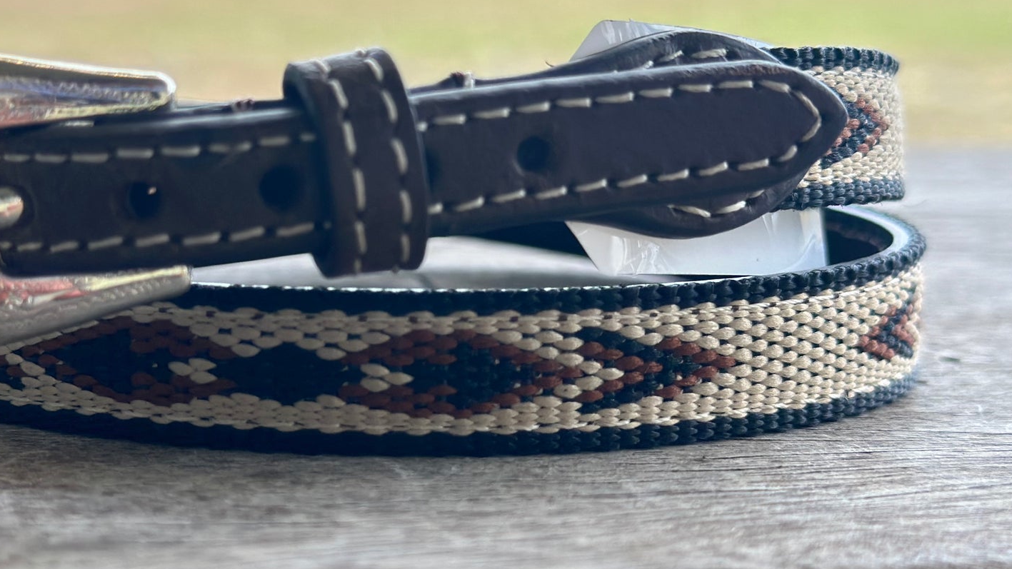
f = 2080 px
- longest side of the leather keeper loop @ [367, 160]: 3 cm.
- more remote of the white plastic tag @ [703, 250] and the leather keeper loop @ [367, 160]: The white plastic tag.
